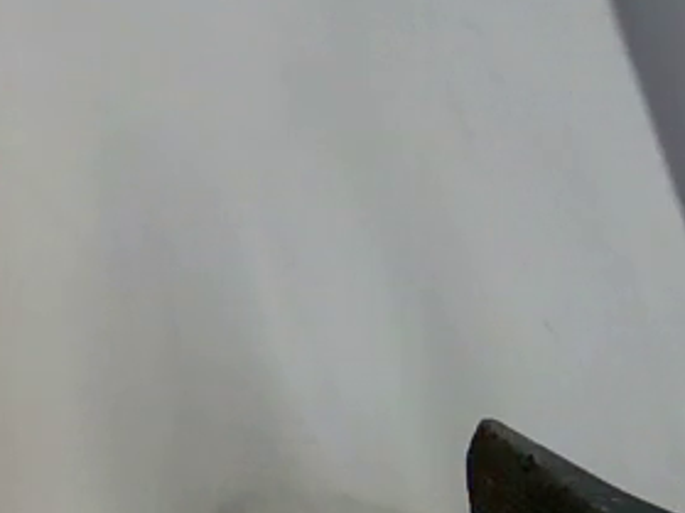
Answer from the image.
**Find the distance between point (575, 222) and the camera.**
666 mm

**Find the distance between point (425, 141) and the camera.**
596 mm

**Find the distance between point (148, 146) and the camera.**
459 mm

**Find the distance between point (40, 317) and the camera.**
387 mm

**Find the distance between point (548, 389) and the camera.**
582 mm

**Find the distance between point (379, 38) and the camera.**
606 mm

